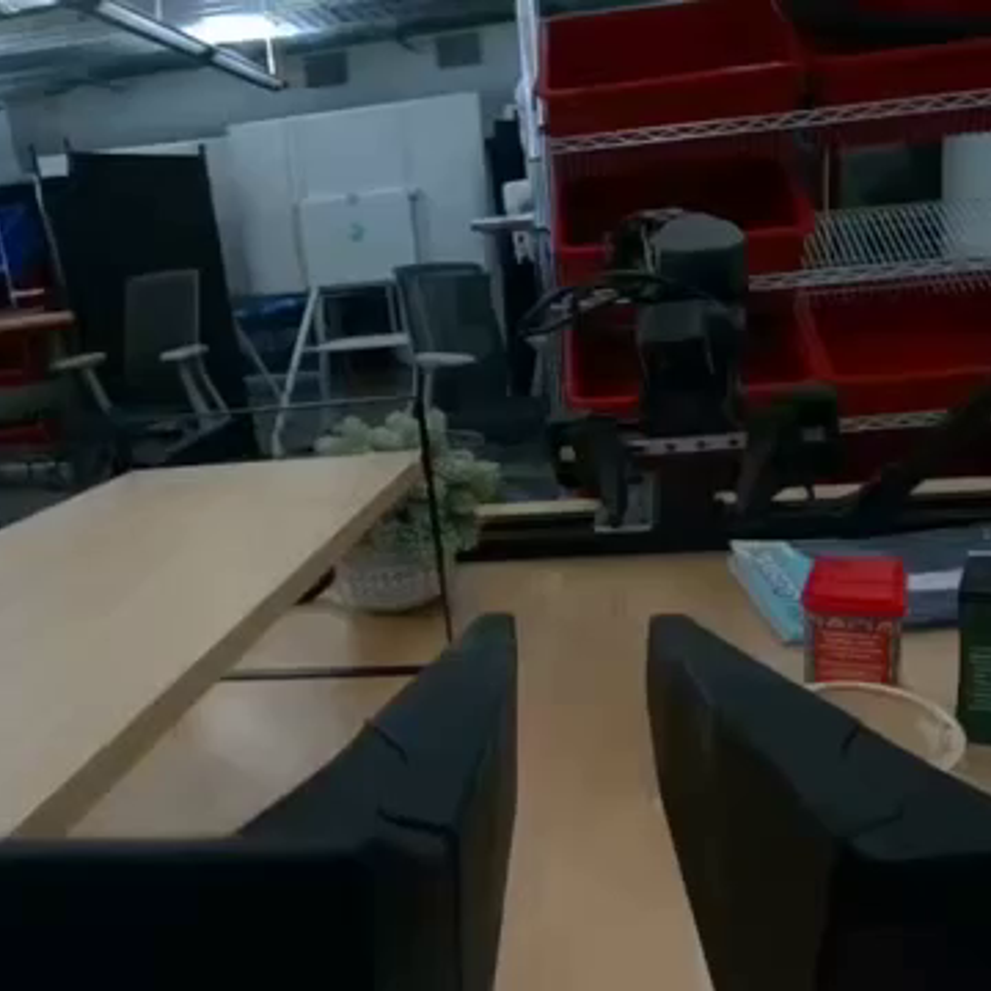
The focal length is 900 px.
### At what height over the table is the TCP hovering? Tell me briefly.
I'd estimate 0.213 m.

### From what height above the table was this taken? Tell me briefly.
The camera is at 0.265 m.

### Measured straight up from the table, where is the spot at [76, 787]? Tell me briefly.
It's 0.147 m up.

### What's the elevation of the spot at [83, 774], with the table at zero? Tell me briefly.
It's 0.148 m up.

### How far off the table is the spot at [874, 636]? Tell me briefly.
Its height is 0.055 m.

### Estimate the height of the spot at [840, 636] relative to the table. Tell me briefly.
It's 0.054 m up.

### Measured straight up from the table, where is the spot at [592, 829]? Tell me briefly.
Its height is 0.000 m.

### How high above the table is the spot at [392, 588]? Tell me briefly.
It's 0.021 m up.

